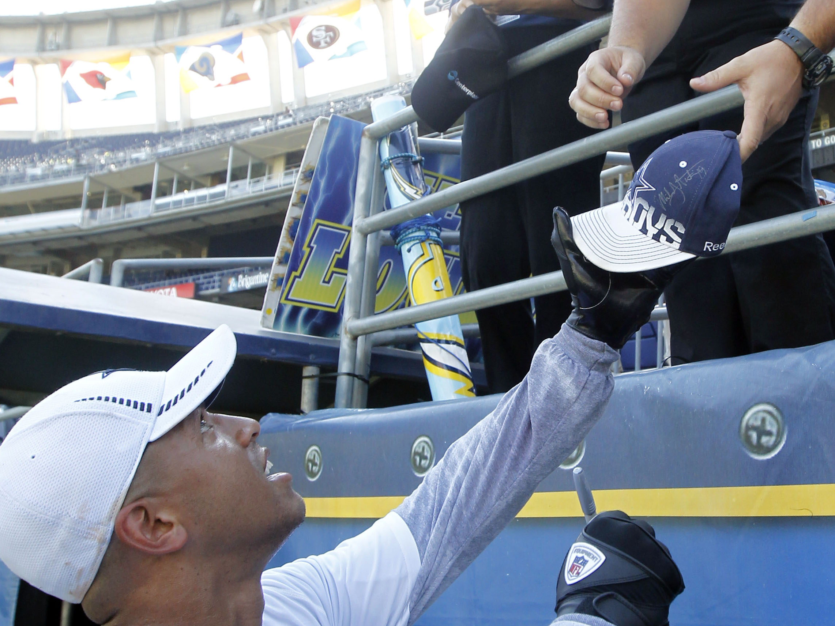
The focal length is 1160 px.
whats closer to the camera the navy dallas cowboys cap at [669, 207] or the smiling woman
navy dallas cowboys cap
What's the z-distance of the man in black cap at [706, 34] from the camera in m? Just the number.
2.20
